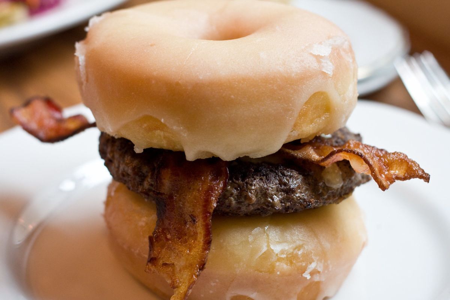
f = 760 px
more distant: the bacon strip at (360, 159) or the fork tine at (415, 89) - the fork tine
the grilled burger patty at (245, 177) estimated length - 9 centimetres
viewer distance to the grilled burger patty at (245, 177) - 25 centimetres
